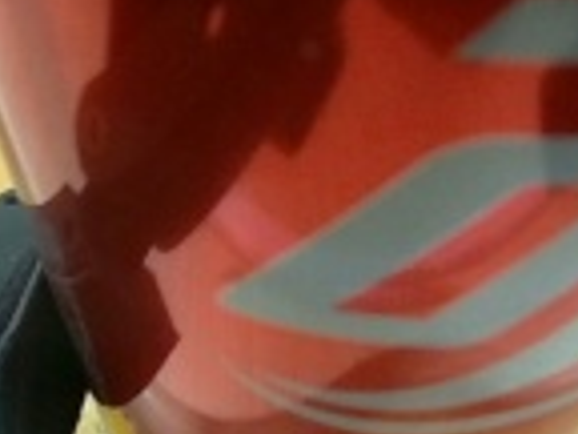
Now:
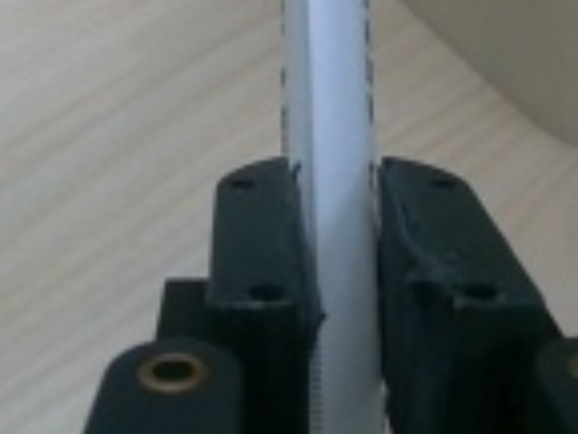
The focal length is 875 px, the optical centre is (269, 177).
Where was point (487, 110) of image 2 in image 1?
out of view
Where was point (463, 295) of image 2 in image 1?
on the gripper
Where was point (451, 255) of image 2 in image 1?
on the gripper
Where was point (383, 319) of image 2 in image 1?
on the gripper
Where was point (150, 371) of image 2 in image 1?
on the gripper
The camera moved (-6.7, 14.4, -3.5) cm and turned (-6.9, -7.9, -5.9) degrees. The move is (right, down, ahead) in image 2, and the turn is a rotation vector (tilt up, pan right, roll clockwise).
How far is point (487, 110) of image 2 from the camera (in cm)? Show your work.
In image 1: out of view, so can't triangulate
Estimated depth ≈ 26.2 cm
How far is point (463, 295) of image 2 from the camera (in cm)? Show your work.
In image 1: it moves with the camera, so can't triangulate
Estimated depth ≈ 7.8 cm
